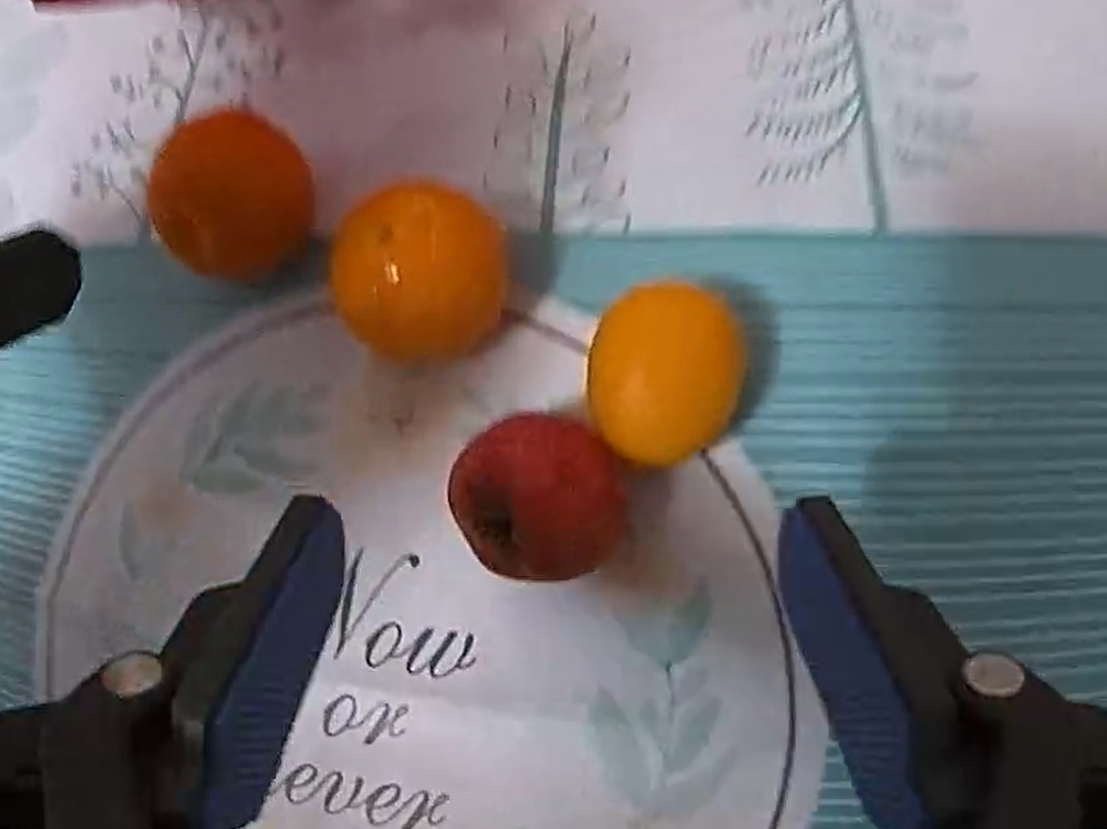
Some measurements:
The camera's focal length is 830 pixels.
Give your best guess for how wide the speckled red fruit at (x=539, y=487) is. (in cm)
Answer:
3.2 cm or so.
